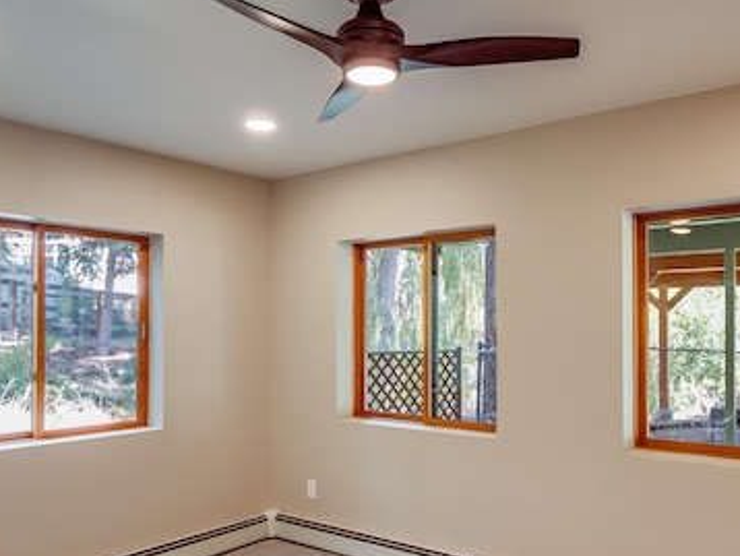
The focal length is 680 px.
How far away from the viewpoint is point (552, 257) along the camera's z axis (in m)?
3.37

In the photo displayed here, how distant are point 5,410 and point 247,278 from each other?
1615mm

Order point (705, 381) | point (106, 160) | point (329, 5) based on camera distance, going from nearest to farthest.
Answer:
1. point (329, 5)
2. point (705, 381)
3. point (106, 160)

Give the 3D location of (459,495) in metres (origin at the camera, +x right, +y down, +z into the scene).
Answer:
(0.50, 1.21, 3.65)

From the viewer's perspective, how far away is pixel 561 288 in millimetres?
3319

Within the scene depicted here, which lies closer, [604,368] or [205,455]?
[604,368]

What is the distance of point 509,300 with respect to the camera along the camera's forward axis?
3523mm

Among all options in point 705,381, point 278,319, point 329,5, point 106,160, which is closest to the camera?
point 329,5

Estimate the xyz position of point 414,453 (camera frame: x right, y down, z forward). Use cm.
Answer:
(27, 104, 389)

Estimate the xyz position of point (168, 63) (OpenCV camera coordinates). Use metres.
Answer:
(-0.77, -0.83, 2.83)

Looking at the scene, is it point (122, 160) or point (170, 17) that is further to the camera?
point (122, 160)

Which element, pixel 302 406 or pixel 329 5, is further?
pixel 302 406

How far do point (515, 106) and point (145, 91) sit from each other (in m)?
1.66

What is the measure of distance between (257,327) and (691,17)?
330 centimetres

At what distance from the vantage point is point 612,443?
307 cm

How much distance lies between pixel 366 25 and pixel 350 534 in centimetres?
309

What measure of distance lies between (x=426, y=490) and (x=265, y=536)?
137 cm

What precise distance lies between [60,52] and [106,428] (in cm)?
216

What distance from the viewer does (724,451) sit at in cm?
286

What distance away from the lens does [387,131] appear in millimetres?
3639

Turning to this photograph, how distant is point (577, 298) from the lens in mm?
3253

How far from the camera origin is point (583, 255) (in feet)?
10.7

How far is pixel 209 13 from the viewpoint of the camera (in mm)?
2390
